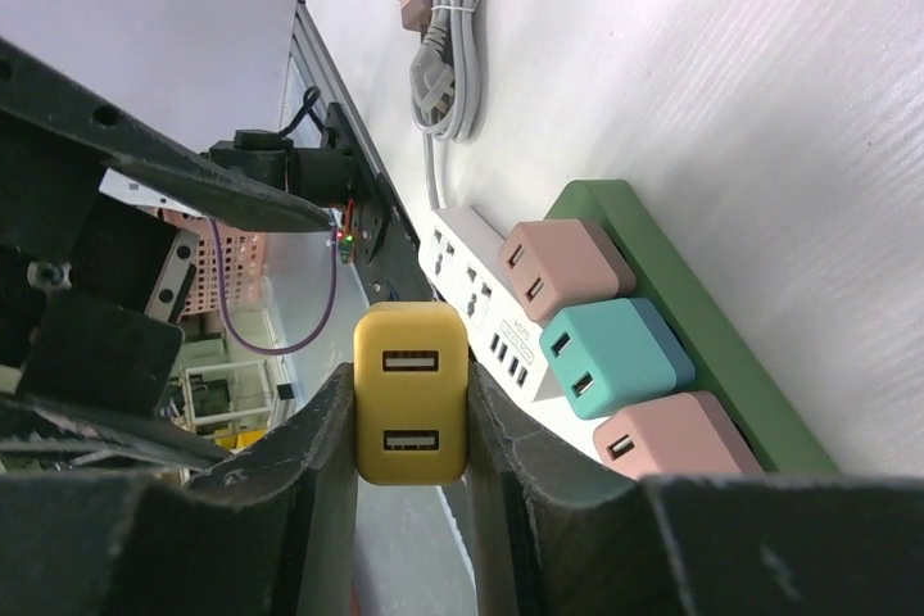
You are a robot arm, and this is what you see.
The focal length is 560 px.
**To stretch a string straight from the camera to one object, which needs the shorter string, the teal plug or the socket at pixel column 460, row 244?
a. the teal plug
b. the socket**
a. the teal plug

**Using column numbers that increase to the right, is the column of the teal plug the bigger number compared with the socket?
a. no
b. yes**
b. yes

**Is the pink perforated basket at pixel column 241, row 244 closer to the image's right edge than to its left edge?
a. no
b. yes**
a. no

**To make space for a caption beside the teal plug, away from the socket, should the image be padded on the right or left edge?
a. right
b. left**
a. right

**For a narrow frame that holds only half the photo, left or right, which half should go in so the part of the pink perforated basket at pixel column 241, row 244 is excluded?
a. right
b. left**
a. right

